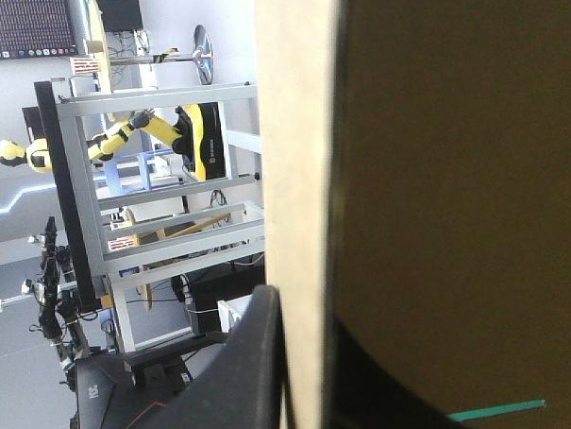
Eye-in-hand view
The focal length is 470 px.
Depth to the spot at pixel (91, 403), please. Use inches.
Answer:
Roughly 65.5 in.
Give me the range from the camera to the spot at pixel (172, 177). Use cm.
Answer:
I'd estimate 474.7 cm.
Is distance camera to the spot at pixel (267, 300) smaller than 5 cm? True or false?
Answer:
False
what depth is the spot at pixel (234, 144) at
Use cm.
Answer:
I'd say 331.0 cm.
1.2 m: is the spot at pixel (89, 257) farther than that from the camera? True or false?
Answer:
True
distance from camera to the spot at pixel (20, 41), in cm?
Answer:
The depth is 505.6 cm.
